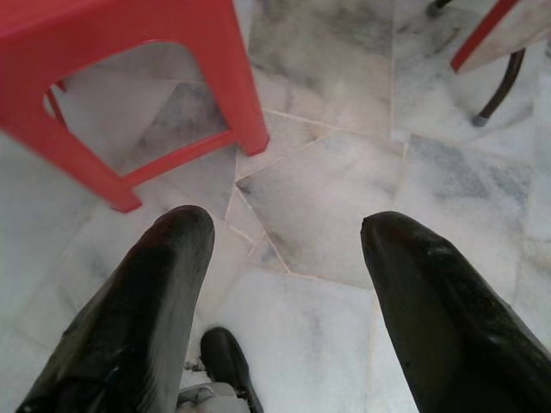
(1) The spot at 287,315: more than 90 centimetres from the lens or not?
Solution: no
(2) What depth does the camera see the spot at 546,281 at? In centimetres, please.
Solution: about 68.3 centimetres
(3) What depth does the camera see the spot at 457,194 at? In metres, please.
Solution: about 0.712 metres
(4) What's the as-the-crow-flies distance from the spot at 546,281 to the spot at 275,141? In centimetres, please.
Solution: about 60.6 centimetres
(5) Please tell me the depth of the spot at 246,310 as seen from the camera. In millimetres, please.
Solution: about 660 millimetres
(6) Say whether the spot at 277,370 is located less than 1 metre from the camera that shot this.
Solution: yes
